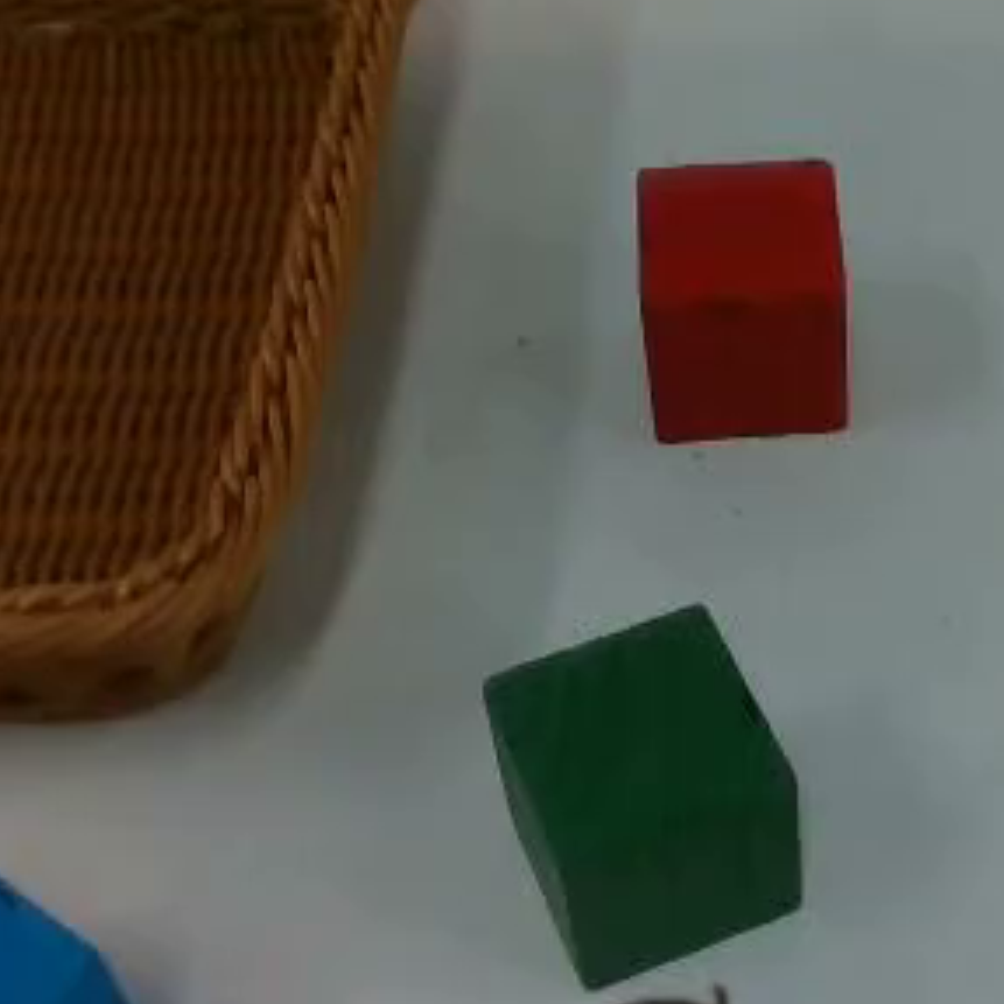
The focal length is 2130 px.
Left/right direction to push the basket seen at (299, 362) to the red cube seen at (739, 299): right.
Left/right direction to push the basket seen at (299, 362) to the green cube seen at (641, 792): right.
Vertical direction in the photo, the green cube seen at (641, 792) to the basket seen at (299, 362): up.
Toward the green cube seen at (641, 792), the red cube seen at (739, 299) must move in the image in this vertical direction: down.
